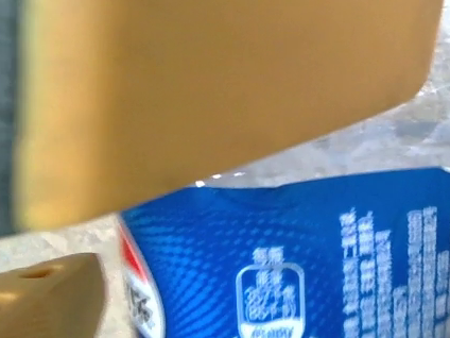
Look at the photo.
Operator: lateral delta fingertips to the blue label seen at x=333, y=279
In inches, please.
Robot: right 0.3
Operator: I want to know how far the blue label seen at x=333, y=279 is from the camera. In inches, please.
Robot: 2.3
